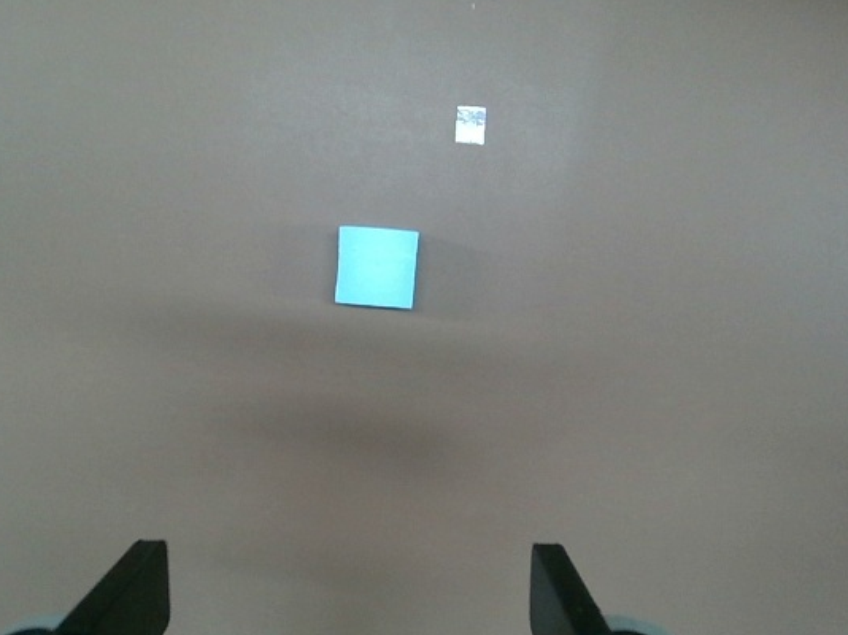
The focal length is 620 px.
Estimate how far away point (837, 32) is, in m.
0.504
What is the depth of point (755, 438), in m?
0.580
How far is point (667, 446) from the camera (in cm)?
58.0
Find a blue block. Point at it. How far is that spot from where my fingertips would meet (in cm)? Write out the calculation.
Where the fingertips would meet: at (352, 555), depth: about 16.4 cm
Blue block: at (377, 267), depth: about 50.2 cm
Ahead = object depth - fingertip depth = 50.2 - 16.4 = 33.8 cm
Right of the fingertips: about -0.1 cm
Down from the fingertips: about -10.7 cm
Distance = sqrt(ahead^2 + right^2 + down^2) = sqrt(33.8^2 + (-0.1)^2 + (-10.7)^2) = 35.5 cm
